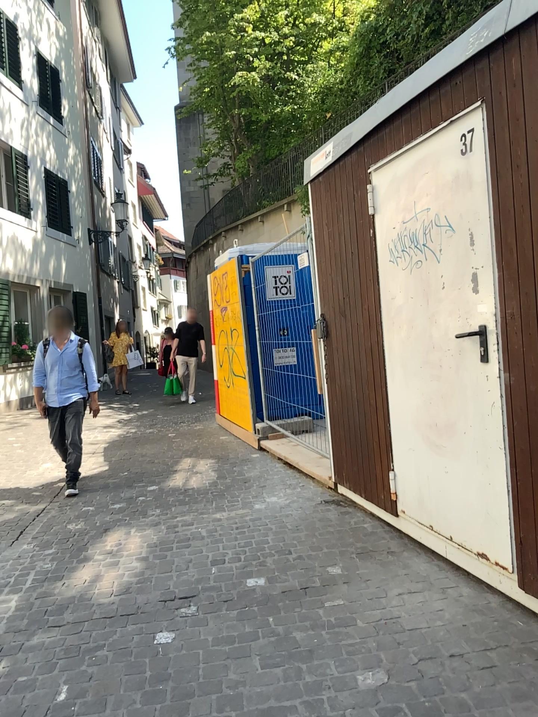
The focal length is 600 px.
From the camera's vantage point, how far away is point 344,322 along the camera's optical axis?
152 inches

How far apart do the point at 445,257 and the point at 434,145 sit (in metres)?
0.53

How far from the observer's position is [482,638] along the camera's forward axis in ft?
7.89

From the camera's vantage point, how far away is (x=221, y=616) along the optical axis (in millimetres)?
2783

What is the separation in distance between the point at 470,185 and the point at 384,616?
1913mm

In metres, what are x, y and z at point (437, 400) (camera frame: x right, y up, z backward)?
(0.83, -0.22, -3.00)

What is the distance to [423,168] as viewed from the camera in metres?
2.91

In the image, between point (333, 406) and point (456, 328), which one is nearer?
point (456, 328)

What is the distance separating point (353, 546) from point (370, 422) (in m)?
0.76

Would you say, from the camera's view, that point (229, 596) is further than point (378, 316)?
No

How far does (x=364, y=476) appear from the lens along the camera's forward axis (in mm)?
3934

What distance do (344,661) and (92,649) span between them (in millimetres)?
1095

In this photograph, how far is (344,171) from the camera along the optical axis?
378 centimetres

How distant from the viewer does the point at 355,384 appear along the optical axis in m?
3.83

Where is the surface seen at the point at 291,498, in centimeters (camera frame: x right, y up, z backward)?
(16, -107, -453)

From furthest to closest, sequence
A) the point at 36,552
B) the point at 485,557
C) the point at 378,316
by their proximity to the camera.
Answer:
the point at 36,552, the point at 378,316, the point at 485,557

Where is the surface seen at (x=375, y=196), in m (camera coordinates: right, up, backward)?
(0.60, 0.91, -3.42)

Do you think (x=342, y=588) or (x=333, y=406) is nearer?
(x=342, y=588)

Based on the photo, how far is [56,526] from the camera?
4367 millimetres

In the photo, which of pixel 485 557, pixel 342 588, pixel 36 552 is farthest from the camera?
pixel 36 552

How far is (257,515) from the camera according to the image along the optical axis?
420cm

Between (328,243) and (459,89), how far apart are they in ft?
5.36

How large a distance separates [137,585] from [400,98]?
2.88m
